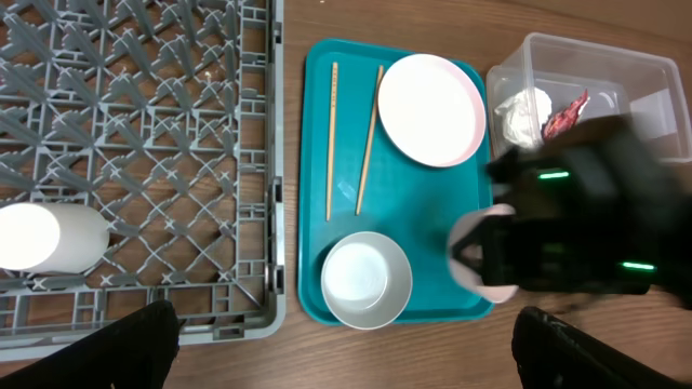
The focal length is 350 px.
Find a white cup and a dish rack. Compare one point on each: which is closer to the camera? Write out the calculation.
White cup: pixel (54, 233), depth ~ 30.5 cm
Dish rack: pixel (143, 79), depth ~ 44.9 cm
Depths: 30.5 < 44.9
Closer: white cup
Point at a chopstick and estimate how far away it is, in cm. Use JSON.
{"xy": [381, 70], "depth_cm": 55.3}
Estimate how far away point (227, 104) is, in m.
0.460
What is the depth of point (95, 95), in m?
0.415
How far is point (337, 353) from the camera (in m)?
0.462
